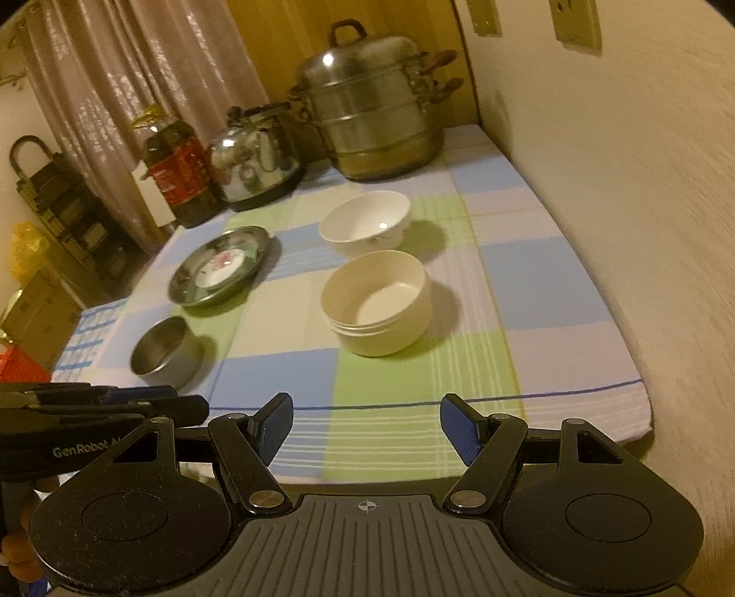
Query: Checking: how far is pixel column 89, row 298 from my camera right now?
A. 1744 mm
B. 793 mm
Result: A. 1744 mm
Query: From where this photo was taken, how far away is the curtain near column 138, row 69?
A. 4377 mm
B. 2286 mm
C. 1194 mm
D. 8378 mm
Result: C. 1194 mm
Query: Is pixel column 117, row 166 nearer to the point the photo was taken from than pixel column 311, row 76?
A. No
B. Yes
Result: A. No
Query: From the camera's point of view, how much farther is pixel column 522, row 82 than pixel column 586, row 359?
A. 935 mm
B. 229 mm
C. 463 mm
D. 114 mm
Result: D. 114 mm
Query: Could you estimate how far pixel column 270, row 384 is from the camera?
A. 116 mm
B. 64 mm
C. 208 mm
D. 373 mm
Result: D. 373 mm
Query: Can you tell how far pixel column 345, row 401 is from the camera?
A. 153 mm
B. 327 mm
C. 34 mm
D. 72 mm
Result: B. 327 mm
Query: Tell me how far it is between the curtain near column 138, row 69 and pixel column 117, row 166.
A. 695 mm
B. 357 mm
Result: A. 695 mm
Query: Could you tell me how far apart pixel column 345, row 401 and pixel column 89, row 298 really are?
A. 2313 mm
B. 4058 mm
C. 7122 mm
D. 1318 mm
Result: A. 2313 mm
